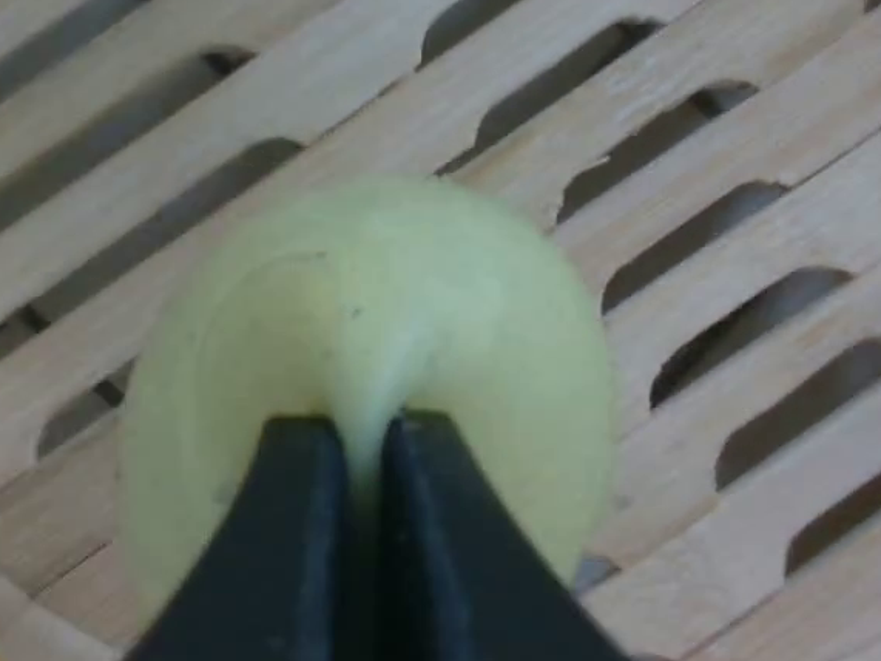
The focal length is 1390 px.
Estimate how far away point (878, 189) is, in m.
0.19
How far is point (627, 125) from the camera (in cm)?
19.2
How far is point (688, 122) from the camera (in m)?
0.20
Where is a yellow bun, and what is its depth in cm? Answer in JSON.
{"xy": [384, 300], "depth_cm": 11.9}
